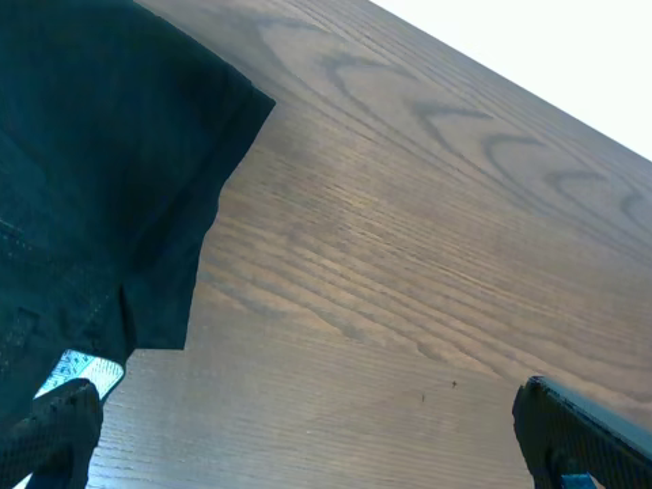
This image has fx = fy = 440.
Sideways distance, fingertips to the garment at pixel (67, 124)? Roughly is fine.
Left 14 cm.
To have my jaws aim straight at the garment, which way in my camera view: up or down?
Up.
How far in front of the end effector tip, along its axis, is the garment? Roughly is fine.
19 cm.
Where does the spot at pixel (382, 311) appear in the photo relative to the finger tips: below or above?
Above.
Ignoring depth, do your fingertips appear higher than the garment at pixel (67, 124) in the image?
No.
